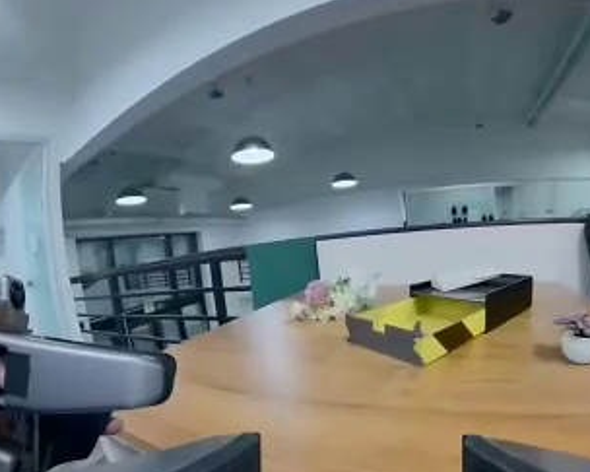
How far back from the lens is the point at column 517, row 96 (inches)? 143.1
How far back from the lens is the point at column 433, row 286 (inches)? 24.7
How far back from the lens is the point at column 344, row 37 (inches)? 119.6
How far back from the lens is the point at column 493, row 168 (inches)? 177.4
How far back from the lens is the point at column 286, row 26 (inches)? 58.8
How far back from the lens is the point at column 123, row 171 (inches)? 208.3
